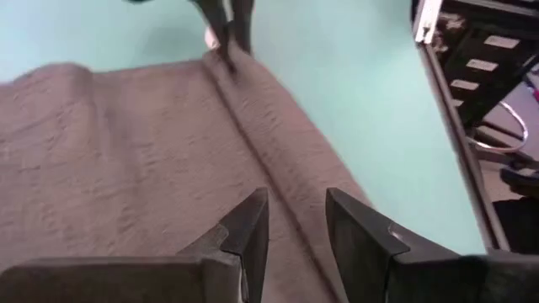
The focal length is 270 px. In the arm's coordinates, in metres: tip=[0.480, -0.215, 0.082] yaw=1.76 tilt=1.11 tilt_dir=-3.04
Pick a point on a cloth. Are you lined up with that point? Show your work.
Cloth: pixel (141, 147)
Going straight down, the gripper lands at: (268, 268)
Gap right in the image ~ -0.098 m
Gap up in the image ~ 0.080 m
Image right, in the arm's axes = (cos(yaw), sin(yaw)) = (cos(1.76), sin(1.76)) = (-0.188, 0.982)
Image up, in the arm's axes = (-sin(yaw), cos(yaw)) = (-0.982, -0.188)
Move = gap right * image right + gap up * image up = -0.098 * (-0.188, 0.982) + 0.080 * (-0.982, -0.188) = (-0.060, -0.111) m
Goal = tip + move = (0.480, -0.215) + (-0.060, -0.111) = (0.420, -0.326) m
Length of the move = sqrt((-0.060)**2 + (-0.111)**2) = 0.126 m
Lined up (within 0.02 m)? 0.126 >= 0.02, so no
